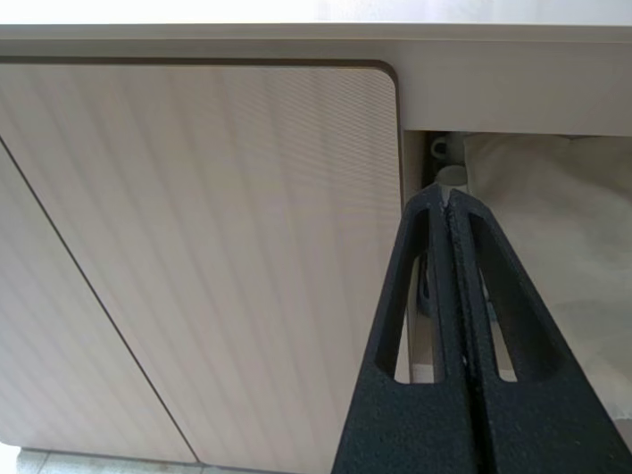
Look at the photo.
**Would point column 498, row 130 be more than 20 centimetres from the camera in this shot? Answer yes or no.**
yes

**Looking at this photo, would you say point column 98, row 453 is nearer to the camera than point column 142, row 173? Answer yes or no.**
no

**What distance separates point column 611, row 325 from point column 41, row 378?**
That's roughly 88.5 centimetres.

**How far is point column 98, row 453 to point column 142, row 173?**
My estimate is 77.9 centimetres.

